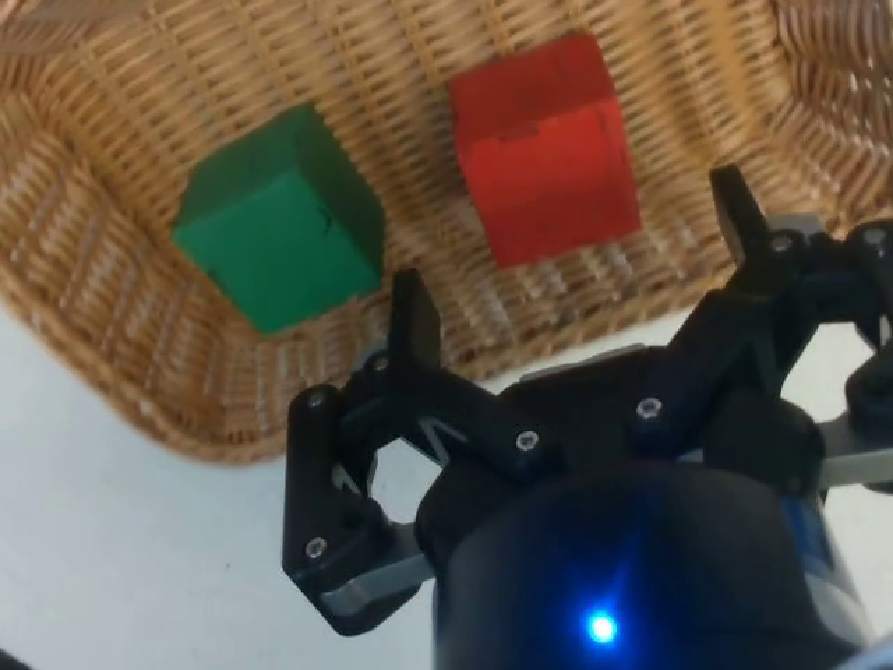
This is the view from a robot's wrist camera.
Any idea how wide the green block near (281, 218) is in centimetres? Number only.

6

What does the red block near (544, 150) measure across in centimetres? Number only.

5

